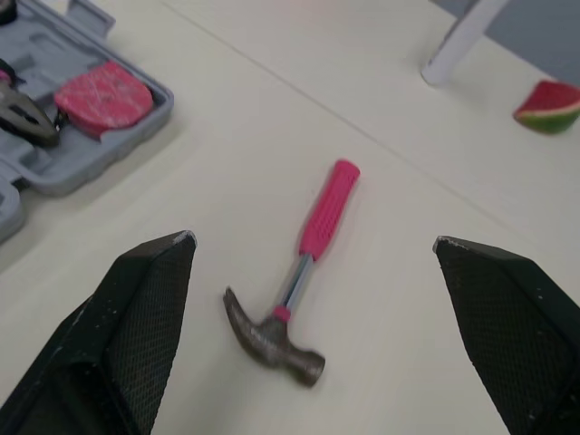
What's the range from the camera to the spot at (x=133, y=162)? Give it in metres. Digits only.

0.248

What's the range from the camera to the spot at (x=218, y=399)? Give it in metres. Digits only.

0.188

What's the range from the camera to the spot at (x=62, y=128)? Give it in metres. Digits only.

0.242

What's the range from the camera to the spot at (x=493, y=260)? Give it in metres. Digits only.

0.075

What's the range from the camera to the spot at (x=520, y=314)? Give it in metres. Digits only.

0.066

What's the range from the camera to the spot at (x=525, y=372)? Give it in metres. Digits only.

0.066

